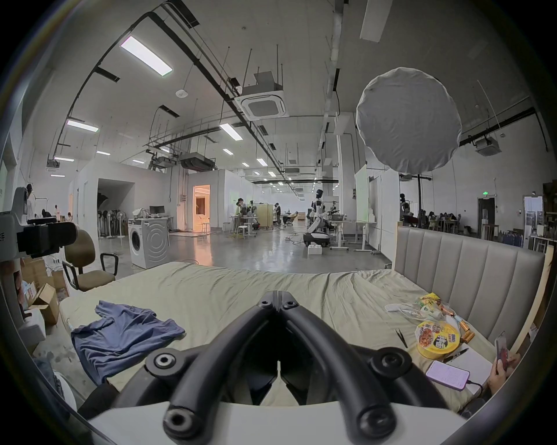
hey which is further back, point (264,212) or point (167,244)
point (264,212)
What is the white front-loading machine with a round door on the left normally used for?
It is normally used for washing clothes.
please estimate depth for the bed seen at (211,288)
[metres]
0.87
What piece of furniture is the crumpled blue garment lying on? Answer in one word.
Bed
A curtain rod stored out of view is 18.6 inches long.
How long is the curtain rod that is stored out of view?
18.6 inches
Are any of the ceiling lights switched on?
Yes, several are on.
